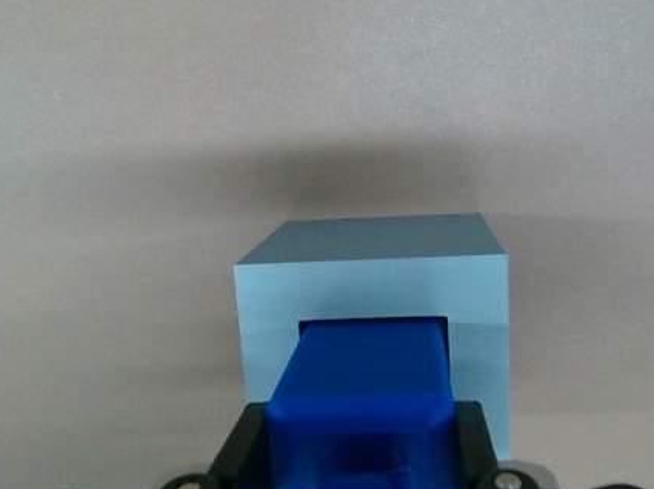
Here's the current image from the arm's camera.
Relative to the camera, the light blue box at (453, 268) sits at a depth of 19.7 centimetres.
